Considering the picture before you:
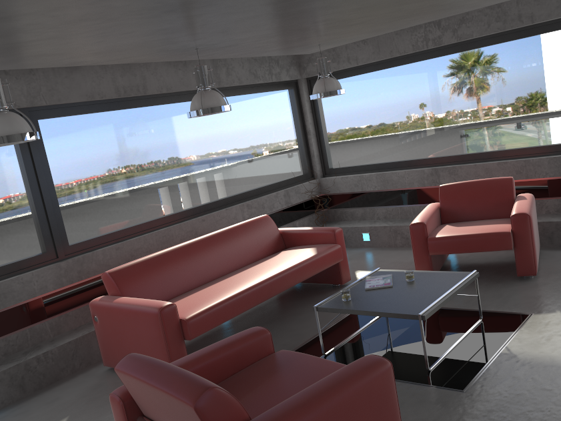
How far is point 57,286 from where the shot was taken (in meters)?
5.71

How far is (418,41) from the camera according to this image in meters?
7.42

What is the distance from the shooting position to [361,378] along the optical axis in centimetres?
281

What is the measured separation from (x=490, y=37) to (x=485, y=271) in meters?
2.82

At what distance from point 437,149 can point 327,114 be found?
180 centimetres

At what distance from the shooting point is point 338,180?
28.5ft

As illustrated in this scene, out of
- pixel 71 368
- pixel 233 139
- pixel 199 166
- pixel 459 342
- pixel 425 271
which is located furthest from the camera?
pixel 233 139

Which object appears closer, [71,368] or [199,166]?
[71,368]

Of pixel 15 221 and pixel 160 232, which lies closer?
pixel 15 221

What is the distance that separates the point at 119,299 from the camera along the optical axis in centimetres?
507

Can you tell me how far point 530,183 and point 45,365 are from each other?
5.57 meters

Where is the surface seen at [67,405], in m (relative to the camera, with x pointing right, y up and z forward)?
(-1.71, -1.57, 4.75)

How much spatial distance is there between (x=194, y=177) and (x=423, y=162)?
120 inches

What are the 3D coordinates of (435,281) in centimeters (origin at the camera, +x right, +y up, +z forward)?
(126, -58, 477)

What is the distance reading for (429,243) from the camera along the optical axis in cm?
591

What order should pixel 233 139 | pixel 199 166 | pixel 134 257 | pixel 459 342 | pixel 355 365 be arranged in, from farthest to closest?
pixel 233 139, pixel 199 166, pixel 134 257, pixel 459 342, pixel 355 365

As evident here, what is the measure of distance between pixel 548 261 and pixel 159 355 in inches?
159

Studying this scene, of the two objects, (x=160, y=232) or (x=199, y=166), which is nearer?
(x=160, y=232)

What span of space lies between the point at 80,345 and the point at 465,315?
3.52 m

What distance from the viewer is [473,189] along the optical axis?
21.3ft

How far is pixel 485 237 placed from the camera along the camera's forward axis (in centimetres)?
566

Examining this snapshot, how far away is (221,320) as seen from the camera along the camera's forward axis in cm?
500

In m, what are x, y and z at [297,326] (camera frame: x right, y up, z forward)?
(0.16, -1.10, 5.57)
